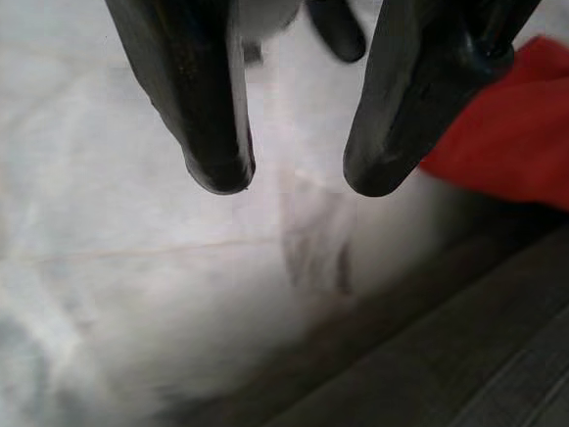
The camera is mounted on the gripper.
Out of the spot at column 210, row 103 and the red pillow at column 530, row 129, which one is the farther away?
The red pillow at column 530, row 129
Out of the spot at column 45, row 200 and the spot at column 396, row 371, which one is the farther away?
The spot at column 45, row 200
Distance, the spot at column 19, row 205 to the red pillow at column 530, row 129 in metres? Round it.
0.70 m
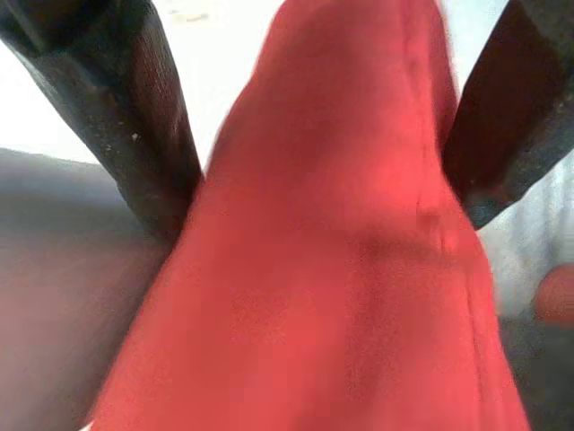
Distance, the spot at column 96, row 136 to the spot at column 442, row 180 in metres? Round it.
0.06 m
